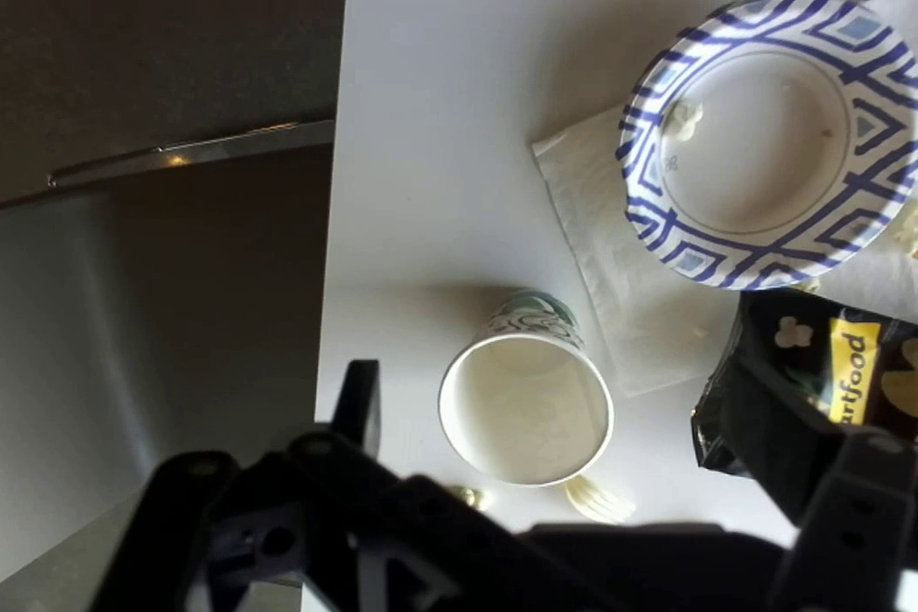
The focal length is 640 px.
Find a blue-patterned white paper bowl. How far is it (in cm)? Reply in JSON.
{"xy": [763, 197], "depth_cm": 37.5}
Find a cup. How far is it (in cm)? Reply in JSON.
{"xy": [524, 402], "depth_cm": 42.0}
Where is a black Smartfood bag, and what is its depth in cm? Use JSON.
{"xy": [884, 372], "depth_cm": 37.2}
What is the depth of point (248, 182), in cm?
74.4
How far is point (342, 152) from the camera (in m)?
0.416
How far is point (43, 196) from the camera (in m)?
0.784
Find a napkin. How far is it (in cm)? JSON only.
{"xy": [663, 315], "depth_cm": 41.1}
